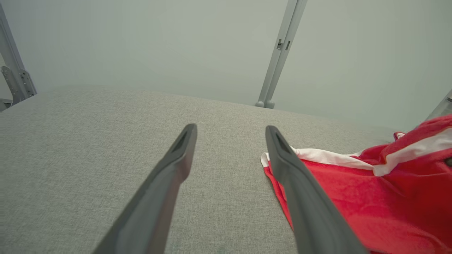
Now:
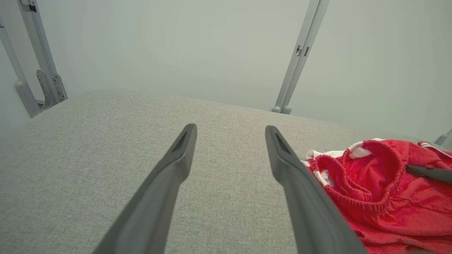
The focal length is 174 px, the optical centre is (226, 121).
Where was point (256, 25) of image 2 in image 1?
[236, 18]
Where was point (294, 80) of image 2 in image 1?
[276, 74]
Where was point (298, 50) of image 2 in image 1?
[280, 44]
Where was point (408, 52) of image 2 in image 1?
[384, 46]
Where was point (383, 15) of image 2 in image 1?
[361, 9]
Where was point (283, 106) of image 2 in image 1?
[266, 100]
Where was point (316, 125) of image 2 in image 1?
[296, 118]
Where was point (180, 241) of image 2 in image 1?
hidden
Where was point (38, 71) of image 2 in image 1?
[3, 68]
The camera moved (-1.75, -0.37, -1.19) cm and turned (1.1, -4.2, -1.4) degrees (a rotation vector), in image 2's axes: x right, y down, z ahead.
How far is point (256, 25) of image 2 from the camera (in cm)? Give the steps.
Match in image 1: (236, 18)
Lens distortion: small
With the camera's turn undone = (236, 18) rotated by (-1.1, 4.2, 1.4) degrees = (251, 22)
Disparity in x = 251 - 256 = -5 px, too small to triangulate
Depth ~ 58.8 cm
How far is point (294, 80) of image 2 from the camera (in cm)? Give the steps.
Match in image 1: (276, 74)
Lens distortion: small
With the camera's turn undone = (276, 74) rotated by (-1.1, 4.2, 1.4) degrees = (291, 78)
Disparity in x = 291 - 294 = -3 px, too small to triangulate
Depth ~ 70.2 cm
